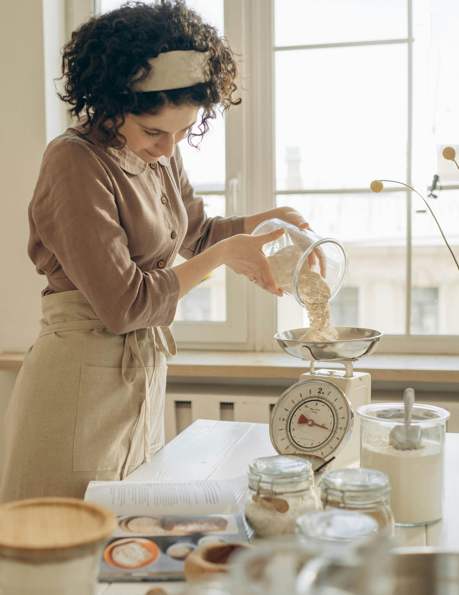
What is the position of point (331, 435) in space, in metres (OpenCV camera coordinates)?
(0.18, 0.25, 1.03)

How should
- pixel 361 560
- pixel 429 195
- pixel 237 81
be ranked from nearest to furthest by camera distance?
pixel 361 560 → pixel 237 81 → pixel 429 195

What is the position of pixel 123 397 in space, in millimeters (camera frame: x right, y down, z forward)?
(-250, 236, 1350)

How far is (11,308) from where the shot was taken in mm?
2395

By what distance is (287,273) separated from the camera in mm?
1262

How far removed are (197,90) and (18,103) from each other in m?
1.42

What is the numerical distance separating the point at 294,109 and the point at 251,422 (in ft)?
4.28

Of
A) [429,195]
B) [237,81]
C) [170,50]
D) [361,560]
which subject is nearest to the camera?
[361,560]

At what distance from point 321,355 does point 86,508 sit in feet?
2.01

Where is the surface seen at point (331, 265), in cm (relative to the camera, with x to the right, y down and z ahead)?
(23, -7, 128)

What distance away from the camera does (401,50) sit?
7.55ft

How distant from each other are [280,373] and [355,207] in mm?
795

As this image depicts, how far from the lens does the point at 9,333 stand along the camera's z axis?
7.91ft

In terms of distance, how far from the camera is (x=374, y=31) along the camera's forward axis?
2.32 meters

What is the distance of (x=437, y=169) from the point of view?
228 centimetres

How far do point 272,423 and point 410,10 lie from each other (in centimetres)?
192

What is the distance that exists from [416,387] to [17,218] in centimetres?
172

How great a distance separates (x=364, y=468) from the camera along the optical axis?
0.87 metres

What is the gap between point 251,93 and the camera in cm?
243

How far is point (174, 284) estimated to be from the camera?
1.24 meters

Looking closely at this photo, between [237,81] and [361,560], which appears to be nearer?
[361,560]

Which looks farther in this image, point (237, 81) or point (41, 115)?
point (41, 115)

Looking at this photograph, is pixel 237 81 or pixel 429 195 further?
pixel 429 195
